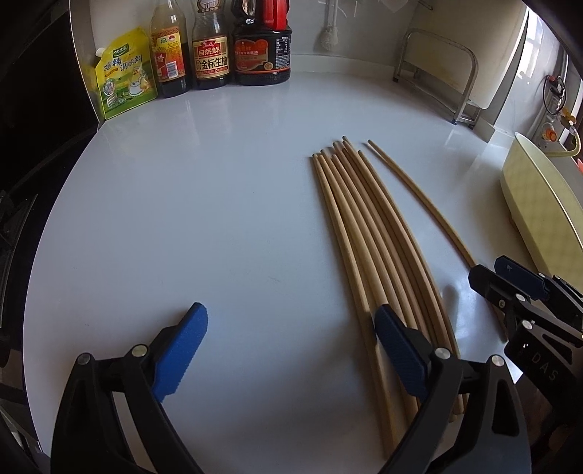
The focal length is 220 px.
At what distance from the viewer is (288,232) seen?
0.488 feet

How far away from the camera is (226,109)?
249 mm

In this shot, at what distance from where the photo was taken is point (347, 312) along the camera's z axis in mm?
122

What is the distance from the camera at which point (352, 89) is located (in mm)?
315

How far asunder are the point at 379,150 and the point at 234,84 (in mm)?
286

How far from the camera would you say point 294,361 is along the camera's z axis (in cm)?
10.7

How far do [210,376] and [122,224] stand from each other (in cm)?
14.1

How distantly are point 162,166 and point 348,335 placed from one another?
0.710 feet

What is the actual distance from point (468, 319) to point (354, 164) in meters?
0.160

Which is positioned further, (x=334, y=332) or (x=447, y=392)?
(x=334, y=332)

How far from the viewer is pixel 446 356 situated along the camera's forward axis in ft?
0.203

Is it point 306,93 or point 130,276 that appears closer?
point 130,276

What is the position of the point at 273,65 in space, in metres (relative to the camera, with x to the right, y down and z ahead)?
(-0.027, -0.289, 0.276)

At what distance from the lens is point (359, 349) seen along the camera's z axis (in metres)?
0.110

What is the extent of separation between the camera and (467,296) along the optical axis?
0.126 m

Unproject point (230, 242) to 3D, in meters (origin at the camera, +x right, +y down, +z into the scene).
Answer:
(-0.040, -0.001, 0.143)

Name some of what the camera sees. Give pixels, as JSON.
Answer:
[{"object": "yellow-green pouch", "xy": [125, 84]}]
